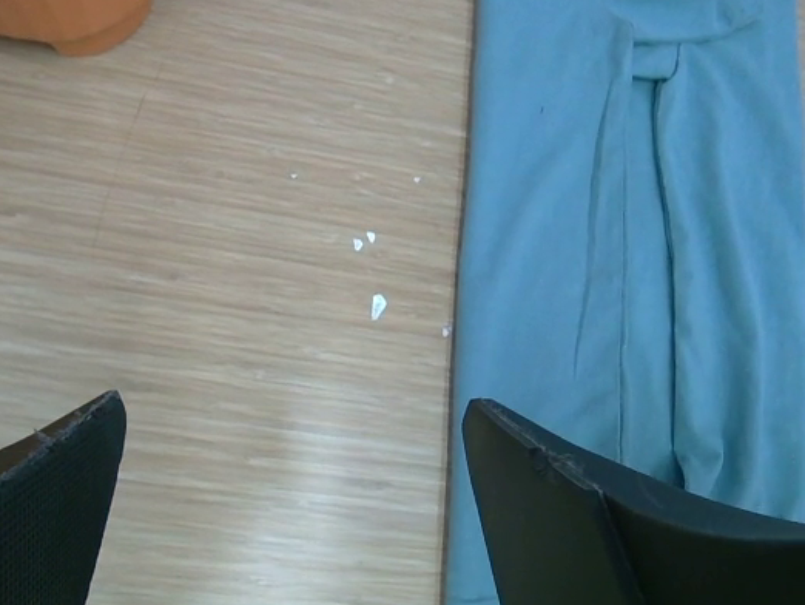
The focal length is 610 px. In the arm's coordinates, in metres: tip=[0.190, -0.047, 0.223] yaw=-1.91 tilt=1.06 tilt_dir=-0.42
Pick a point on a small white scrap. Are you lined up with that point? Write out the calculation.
Small white scrap: pixel (378, 307)
Where the gripper would land, going straight down: (251, 432)
Error right in the picture ≈ 0.078 m
Error up in the picture ≈ 0.077 m
Picture right, in the arm's axes = (cos(yaw), sin(yaw)) = (cos(-1.91), sin(-1.91)) = (-0.333, -0.943)
Picture up, in the arm's axes = (-sin(yaw), cos(yaw)) = (0.943, -0.333)
Move = error right · picture right + error up · picture up = 0.078 · (-0.333, -0.943) + 0.077 · (0.943, -0.333) = (0.047, -0.099) m
Goal = tip + move = (0.190, -0.047) + (0.047, -0.099) = (0.237, -0.146) m
Length of the move = √(0.047² + (-0.099)²) = 0.110 m
Lined up (within 0.02 m)? 0.110 ≥ 0.02, so no
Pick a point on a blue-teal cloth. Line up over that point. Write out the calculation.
Blue-teal cloth: pixel (631, 295)
Where the gripper would land, going straight down: (251, 432)
Error right in the picture ≈ 0.254 m
Error up in the picture ≈ 0.092 m
Picture right, in the arm's axes = (cos(yaw), sin(yaw)) = (cos(-1.91), sin(-1.91)) = (-0.333, -0.943)
Picture up, in the arm's axes = (-sin(yaw), cos(yaw)) = (0.943, -0.333)
Move = error right · picture right + error up · picture up = 0.254 · (-0.333, -0.943) + 0.092 · (0.943, -0.333) = (0.002, -0.270) m
Goal = tip + move = (0.190, -0.047) + (0.002, -0.270) = (0.192, -0.317) m
Length of the move = √(0.002² + (-0.270)²) = 0.270 m
Lined up already (within 0.02 m)? 0.270 ≥ 0.02, so no
